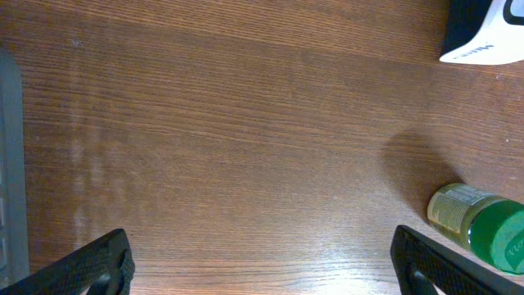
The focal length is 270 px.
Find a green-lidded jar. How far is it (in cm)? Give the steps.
Location: (473, 216)
Endpoints: (471, 252), (493, 193)
Apparent span = √((493 - 471)² + (252 - 193)²) = 63 px
Actual span ≈ 6.3 cm
Distance from the camera = focal length × actual span / apparent span = 270 × 6.3 / 63 = 27.0 cm
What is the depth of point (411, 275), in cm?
8.3
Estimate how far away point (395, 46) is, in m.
0.288
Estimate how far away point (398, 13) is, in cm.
28.3
